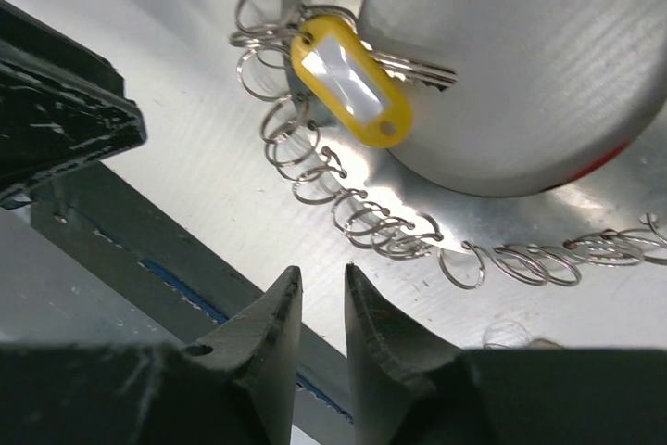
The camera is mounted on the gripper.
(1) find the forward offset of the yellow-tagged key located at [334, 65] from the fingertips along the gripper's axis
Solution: 4.3 centimetres or so.
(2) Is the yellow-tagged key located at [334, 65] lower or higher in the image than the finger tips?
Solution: In the image, the yellow-tagged key located at [334, 65] appears higher than the finger tips.
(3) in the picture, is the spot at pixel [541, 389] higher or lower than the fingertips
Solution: The spot at pixel [541, 389] is lower in the picture.
